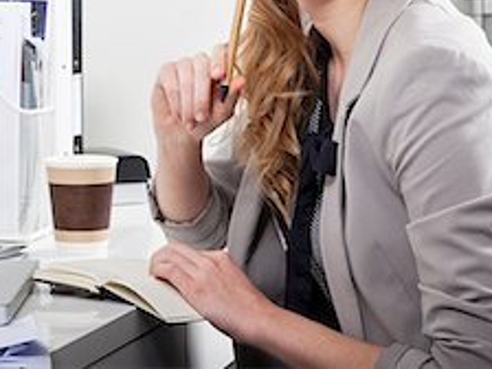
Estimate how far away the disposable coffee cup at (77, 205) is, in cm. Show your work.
Edge pixels: (81, 154), (81, 243)
True span ≈ 11.2 cm
Span in pixels = 243 - 154 = 89 px
Focal length ≈ 2280 px
Depth = focal length × true span / span in pixels = 2280 × 11.2 / 89 = 286.9 cm
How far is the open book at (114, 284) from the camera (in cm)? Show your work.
Edge pixels: (39, 265), (202, 319)
True span ≈ 19.3 cm
Span in pixels = √((202 - 39)² + (319 - 265)²) = 172 px
Depth = focal length × true span / span in pixels = 2280 × 19.3 / 172 = 255.8 cm
